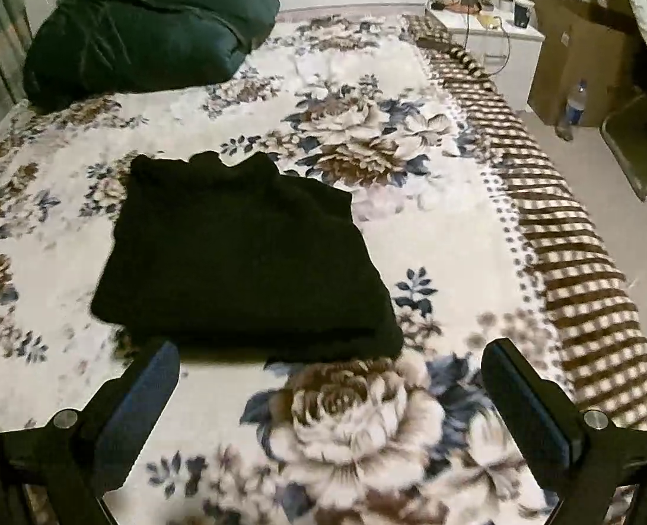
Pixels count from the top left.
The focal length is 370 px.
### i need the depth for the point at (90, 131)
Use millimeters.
779 millimeters

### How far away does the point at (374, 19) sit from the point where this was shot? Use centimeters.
109.9 centimeters

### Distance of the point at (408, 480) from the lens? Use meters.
0.328 meters

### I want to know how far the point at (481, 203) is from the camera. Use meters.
0.535 meters

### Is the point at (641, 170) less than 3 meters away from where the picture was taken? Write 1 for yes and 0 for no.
1

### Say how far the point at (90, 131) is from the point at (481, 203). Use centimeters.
92.9 centimeters

